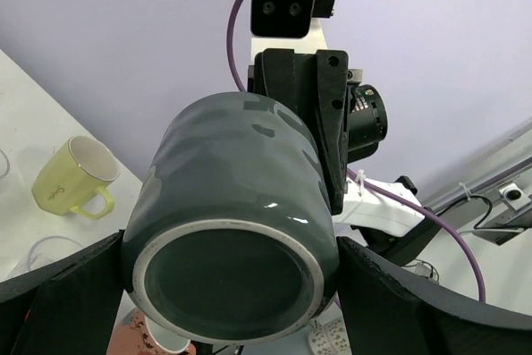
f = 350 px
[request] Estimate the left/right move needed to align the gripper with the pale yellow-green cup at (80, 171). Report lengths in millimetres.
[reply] 221 mm to the left, approximately.
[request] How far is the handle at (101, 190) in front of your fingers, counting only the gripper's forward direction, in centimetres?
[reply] Roughly 24.8 cm.
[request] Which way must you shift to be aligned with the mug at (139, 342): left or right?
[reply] I'd say left.
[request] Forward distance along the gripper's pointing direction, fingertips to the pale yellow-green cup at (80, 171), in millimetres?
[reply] Estimated 247 mm.
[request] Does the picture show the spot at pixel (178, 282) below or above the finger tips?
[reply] The spot at pixel (178, 282) appears below the finger tips in the picture.
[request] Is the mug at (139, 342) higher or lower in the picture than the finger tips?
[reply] In the picture, the mug at (139, 342) appears lower than the finger tips.
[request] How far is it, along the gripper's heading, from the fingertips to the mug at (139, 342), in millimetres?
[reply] 53 mm ahead.
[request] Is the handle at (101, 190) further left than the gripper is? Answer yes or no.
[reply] yes
